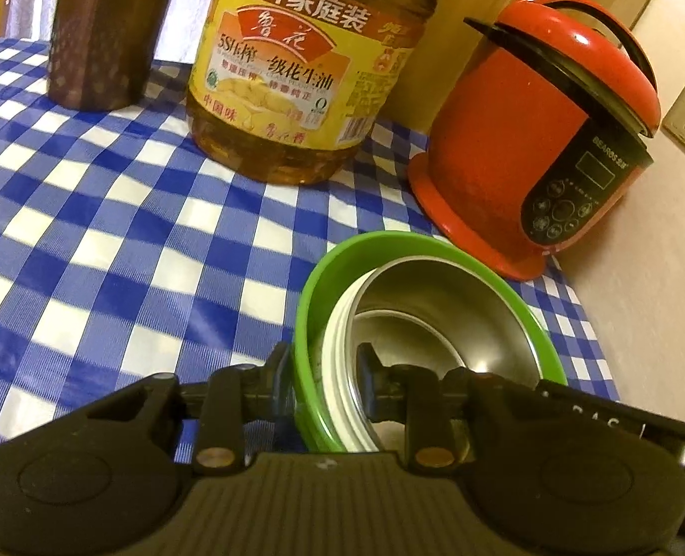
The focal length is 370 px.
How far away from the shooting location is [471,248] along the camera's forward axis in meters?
0.350

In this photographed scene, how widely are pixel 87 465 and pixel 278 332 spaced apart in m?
0.166

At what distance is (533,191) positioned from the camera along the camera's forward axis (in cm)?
28.4

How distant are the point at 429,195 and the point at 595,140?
0.180m

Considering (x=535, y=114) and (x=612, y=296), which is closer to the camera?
(x=535, y=114)

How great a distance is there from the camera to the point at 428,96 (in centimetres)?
44.3

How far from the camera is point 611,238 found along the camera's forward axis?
1.299 ft

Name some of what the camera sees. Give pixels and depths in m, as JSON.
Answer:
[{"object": "red electric cooker", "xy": [546, 144], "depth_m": 0.258}, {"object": "nested steel bowl", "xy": [436, 309], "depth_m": 0.195}, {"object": "green bowl", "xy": [386, 249], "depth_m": 0.181}, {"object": "dark brown canister", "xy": [105, 34], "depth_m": 0.217}, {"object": "blue checked tablecloth", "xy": [85, 244], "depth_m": 0.187}, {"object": "large oil bottle", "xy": [295, 84], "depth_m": 0.226}]

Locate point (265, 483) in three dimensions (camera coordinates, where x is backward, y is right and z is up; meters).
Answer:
(-0.055, -0.013, -0.035)

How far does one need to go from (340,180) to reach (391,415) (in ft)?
0.909

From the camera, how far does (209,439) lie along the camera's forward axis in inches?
2.64

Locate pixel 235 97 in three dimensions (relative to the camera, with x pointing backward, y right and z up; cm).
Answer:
(-23.7, -7.6, 12.9)

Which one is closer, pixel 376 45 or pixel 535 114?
pixel 376 45

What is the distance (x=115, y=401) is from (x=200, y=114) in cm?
25.3

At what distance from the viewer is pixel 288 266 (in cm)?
25.0

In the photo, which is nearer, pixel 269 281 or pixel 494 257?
pixel 269 281

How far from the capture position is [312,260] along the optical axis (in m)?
0.263

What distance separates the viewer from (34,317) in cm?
14.6
